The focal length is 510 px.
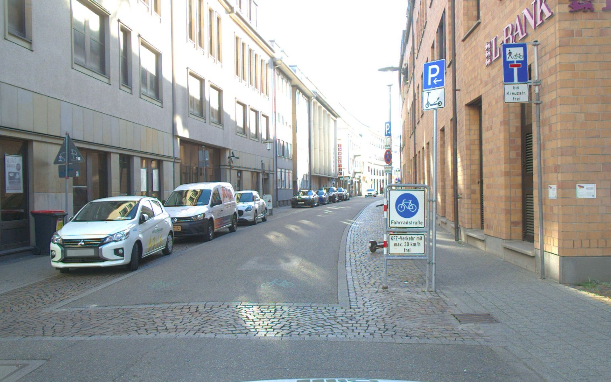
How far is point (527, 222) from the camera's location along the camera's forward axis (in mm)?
10566

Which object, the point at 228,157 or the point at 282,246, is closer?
the point at 282,246

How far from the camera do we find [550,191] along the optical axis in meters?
8.56

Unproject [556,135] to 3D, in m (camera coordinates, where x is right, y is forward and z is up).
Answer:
(3.96, 8.26, 0.80)

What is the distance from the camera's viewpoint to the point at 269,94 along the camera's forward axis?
137 ft

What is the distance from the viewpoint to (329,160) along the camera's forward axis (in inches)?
2906

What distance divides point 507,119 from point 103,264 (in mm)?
8617

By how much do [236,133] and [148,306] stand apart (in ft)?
87.0

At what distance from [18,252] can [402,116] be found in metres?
40.9

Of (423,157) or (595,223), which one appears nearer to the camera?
(595,223)

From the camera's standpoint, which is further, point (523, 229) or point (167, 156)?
point (167, 156)

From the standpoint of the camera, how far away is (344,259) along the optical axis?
11.5 meters

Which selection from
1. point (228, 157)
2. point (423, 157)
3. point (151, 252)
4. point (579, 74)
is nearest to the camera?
point (579, 74)

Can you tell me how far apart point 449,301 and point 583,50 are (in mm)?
4283

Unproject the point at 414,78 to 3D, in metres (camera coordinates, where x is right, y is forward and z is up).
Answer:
(6.89, 34.12, 6.91)

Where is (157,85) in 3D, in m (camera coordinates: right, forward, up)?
(-6.47, 21.68, 4.10)

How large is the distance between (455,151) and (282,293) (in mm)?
10539

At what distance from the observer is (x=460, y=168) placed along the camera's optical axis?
1489cm

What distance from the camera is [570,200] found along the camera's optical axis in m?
8.05

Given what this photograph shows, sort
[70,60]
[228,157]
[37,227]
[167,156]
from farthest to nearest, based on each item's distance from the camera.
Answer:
1. [228,157]
2. [167,156]
3. [70,60]
4. [37,227]

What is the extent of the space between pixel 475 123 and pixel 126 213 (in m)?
9.48

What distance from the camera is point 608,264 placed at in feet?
26.2

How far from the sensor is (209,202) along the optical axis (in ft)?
54.1
